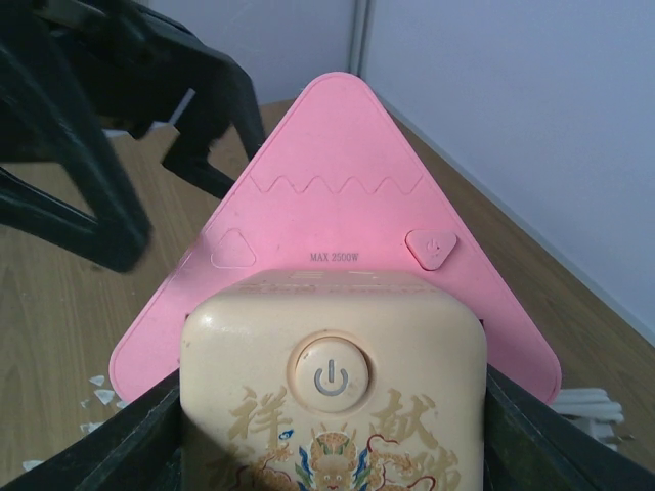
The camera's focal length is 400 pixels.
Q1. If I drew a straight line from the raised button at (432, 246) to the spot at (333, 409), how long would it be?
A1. It's about 7.4 centimetres.

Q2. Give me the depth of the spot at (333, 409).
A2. 7.1 centimetres from the camera.

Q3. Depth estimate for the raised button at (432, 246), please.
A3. 13.0 centimetres, roughly.

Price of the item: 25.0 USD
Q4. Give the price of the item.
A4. 25.0 USD

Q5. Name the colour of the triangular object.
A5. Pink.

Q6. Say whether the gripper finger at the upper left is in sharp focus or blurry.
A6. Blurry.

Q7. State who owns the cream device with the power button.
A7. Can't tell from the photo.

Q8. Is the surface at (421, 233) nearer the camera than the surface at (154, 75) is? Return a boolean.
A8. true

